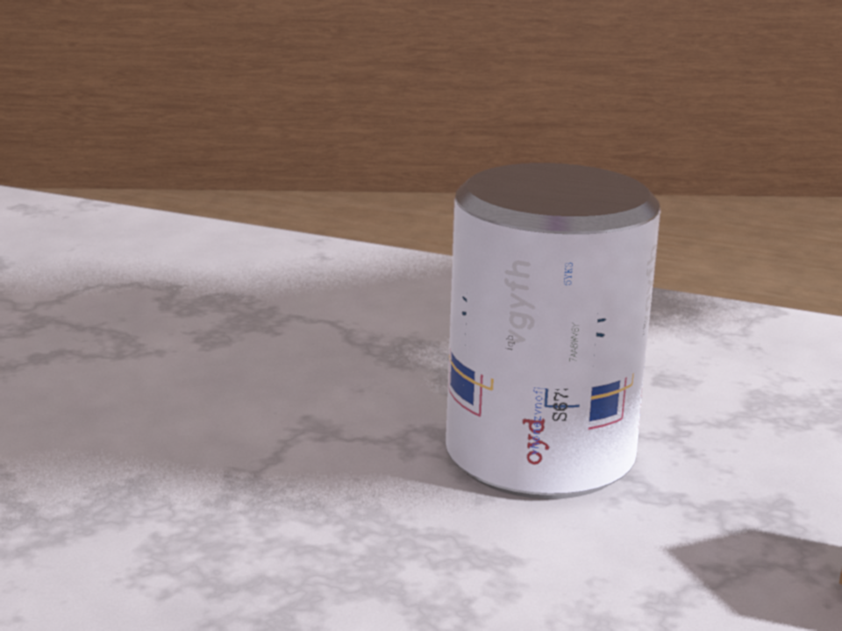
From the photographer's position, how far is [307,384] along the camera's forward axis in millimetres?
577

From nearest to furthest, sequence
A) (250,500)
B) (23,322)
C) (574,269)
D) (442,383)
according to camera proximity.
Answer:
(574,269), (250,500), (442,383), (23,322)

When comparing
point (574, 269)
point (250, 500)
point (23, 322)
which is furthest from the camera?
point (23, 322)

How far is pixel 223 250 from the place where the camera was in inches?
28.84

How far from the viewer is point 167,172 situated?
150.87 inches

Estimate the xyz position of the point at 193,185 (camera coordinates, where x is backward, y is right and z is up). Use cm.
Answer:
(-385.1, -66.2, 37.9)

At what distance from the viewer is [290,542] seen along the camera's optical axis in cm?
45.9

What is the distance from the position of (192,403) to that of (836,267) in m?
3.059

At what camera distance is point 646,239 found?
46.4 centimetres

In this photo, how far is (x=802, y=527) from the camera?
47.7 cm

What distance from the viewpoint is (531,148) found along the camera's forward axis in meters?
3.855

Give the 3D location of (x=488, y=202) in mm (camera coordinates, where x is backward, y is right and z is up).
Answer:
(-461, 23, 39)

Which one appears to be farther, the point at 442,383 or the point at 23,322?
the point at 23,322

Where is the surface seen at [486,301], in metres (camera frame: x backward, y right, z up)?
(-0.468, 0.023, 0.005)

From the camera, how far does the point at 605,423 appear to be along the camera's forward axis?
481 mm

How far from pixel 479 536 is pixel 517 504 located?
0.027 meters

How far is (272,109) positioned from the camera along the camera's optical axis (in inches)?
148.64

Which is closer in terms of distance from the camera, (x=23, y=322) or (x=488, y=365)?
(x=488, y=365)

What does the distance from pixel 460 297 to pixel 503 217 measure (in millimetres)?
40

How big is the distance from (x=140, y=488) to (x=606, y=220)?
19.7 centimetres

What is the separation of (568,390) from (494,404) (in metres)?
0.028

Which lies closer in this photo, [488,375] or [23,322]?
[488,375]

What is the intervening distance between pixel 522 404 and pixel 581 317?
39mm
